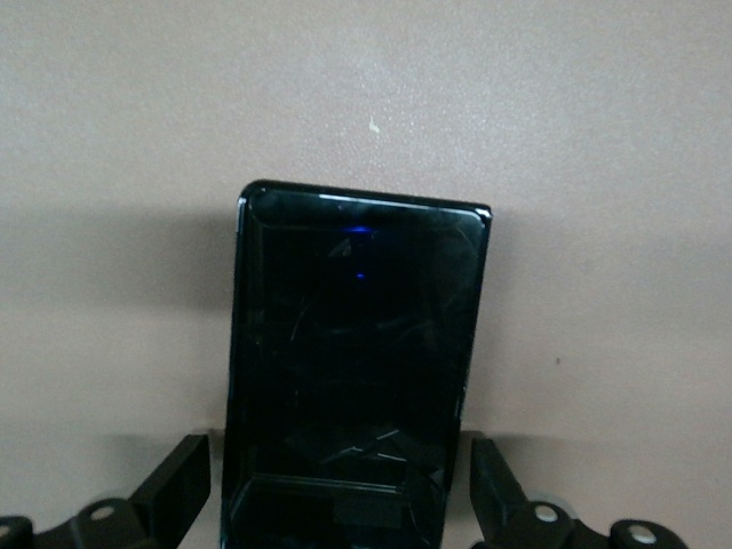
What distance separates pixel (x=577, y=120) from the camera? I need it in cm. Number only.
12.6
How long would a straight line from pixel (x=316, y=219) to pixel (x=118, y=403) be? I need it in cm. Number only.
8.9
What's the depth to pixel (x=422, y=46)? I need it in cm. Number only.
12.2
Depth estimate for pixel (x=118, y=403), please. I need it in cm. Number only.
14.0
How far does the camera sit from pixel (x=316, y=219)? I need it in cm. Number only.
11.9
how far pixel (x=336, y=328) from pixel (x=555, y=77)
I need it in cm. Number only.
9.4
